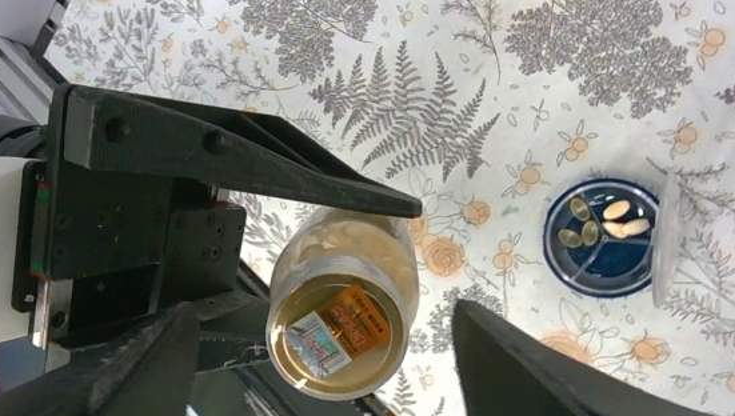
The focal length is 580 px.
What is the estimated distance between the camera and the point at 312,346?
161mm

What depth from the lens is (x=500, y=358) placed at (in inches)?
4.16

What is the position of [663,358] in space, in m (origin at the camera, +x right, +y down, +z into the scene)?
(0.181, 0.093, 0.361)

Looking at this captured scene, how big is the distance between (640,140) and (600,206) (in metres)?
0.05

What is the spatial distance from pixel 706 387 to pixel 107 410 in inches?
14.48

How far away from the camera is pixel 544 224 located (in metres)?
0.38

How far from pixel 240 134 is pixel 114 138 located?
2.51 inches

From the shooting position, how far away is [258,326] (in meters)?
0.22

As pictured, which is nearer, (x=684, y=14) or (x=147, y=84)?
(x=684, y=14)

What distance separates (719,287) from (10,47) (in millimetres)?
754

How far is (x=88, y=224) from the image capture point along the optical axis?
0.587ft

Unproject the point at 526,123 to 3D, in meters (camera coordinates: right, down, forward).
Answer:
(0.108, -0.058, 0.409)

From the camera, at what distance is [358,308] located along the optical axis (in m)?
0.16

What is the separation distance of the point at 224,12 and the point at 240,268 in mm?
236

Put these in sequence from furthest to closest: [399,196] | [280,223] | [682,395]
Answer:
[280,223]
[682,395]
[399,196]

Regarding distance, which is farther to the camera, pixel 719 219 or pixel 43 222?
pixel 719 219

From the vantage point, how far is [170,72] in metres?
0.56

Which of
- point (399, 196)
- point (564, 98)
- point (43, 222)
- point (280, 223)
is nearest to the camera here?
point (43, 222)

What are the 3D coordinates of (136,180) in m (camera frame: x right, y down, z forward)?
(-0.079, -0.009, 0.192)

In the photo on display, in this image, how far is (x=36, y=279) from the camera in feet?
0.58

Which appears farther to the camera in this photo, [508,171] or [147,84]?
[147,84]

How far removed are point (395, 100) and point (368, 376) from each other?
31.8cm

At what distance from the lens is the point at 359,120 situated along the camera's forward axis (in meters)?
0.46
